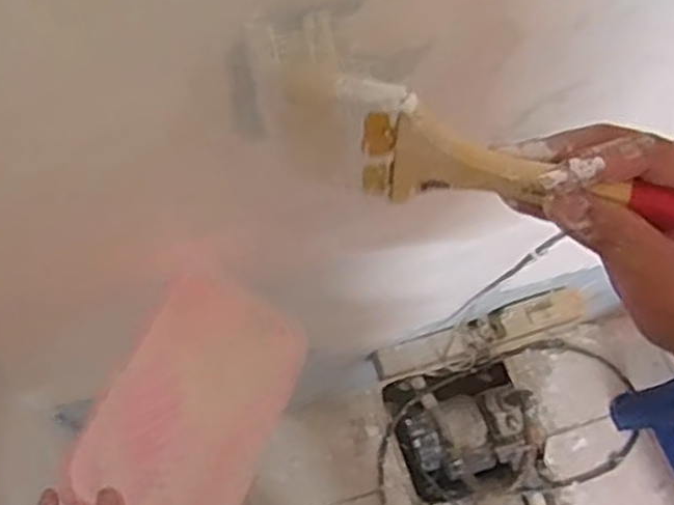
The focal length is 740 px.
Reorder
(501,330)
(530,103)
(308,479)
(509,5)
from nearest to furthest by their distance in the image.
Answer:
(509,5)
(530,103)
(501,330)
(308,479)

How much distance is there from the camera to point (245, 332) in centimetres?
54.7

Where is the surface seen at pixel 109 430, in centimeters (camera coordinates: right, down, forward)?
(-16.0, 12.6, 50.7)

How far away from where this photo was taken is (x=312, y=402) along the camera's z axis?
4.605 ft

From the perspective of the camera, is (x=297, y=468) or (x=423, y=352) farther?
(x=297, y=468)

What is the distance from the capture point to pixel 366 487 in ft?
4.507

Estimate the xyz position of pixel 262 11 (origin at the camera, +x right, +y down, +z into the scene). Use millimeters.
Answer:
(-34, -108, 324)

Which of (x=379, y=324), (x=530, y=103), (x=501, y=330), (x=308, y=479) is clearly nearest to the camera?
(x=530, y=103)

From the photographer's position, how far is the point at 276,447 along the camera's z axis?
1.359 m

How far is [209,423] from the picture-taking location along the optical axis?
526 millimetres

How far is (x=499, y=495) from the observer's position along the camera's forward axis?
1.339 m

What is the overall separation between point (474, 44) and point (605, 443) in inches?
47.85

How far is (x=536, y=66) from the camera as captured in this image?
470mm

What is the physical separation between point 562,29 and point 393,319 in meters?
0.617

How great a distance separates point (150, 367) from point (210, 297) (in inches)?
2.80

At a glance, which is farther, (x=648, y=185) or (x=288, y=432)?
(x=288, y=432)

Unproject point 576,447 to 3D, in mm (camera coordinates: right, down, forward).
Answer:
(443, 365, 1460)

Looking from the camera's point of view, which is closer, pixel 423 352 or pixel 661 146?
pixel 661 146

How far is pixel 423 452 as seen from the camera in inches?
56.35

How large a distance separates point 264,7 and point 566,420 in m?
1.312

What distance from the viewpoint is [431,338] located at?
1133mm

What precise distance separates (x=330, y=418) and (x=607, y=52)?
40.78 inches

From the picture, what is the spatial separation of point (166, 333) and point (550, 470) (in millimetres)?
1094
